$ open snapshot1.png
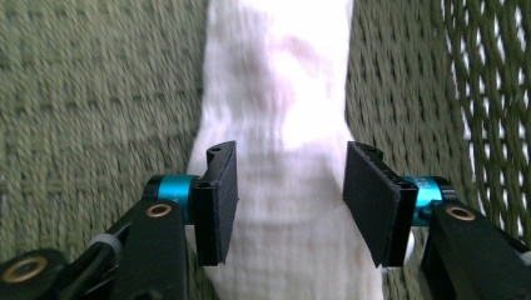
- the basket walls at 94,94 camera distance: 13 centimetres
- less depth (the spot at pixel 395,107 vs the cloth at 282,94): The cloth at 282,94
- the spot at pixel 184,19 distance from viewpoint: 14 centimetres
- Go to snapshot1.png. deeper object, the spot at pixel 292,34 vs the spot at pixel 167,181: The spot at pixel 292,34
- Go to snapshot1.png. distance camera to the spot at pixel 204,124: 14 centimetres
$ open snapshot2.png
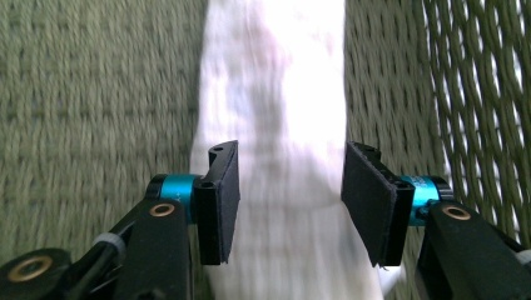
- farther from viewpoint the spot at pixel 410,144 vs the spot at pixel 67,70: The spot at pixel 410,144
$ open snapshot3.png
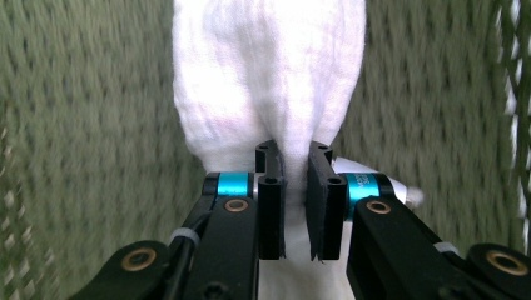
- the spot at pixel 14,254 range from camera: 15 centimetres
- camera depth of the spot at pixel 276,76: 9 centimetres
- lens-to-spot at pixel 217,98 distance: 10 centimetres
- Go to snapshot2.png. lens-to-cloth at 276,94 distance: 15 centimetres
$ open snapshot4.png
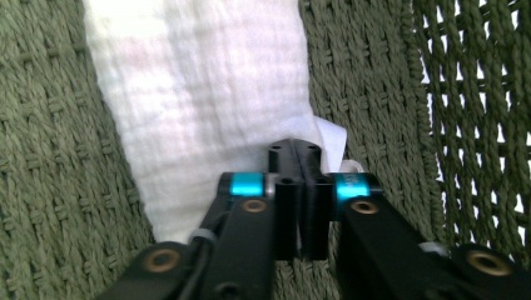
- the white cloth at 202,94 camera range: 9 centimetres
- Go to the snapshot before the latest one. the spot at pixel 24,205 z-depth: 15 centimetres
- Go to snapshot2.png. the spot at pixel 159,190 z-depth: 8 centimetres
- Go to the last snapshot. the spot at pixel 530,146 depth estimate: 9 centimetres
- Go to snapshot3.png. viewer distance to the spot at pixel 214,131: 10 centimetres
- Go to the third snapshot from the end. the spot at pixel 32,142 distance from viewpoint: 13 centimetres
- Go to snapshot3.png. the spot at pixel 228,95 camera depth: 10 centimetres
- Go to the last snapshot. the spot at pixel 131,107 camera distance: 9 centimetres
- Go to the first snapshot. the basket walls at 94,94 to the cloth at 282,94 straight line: 9 centimetres
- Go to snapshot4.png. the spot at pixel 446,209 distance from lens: 14 centimetres
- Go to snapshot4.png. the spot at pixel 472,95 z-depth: 11 centimetres
